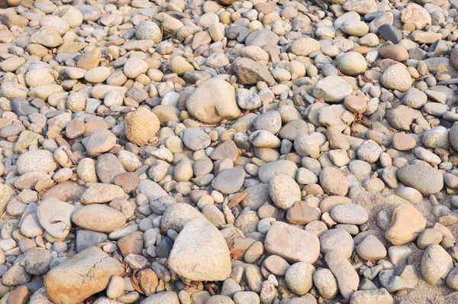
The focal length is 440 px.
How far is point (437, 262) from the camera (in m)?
2.602
